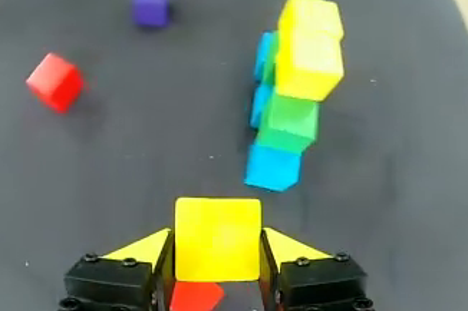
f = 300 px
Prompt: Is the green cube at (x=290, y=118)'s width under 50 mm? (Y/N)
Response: Y.

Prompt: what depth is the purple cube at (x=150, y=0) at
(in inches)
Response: 9.4 in.

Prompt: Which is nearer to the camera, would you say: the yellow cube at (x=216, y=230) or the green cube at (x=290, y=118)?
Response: The yellow cube.

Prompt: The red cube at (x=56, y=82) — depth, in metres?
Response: 0.196 m.

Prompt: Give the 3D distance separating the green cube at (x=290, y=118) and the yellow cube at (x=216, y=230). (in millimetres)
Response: 92 mm.

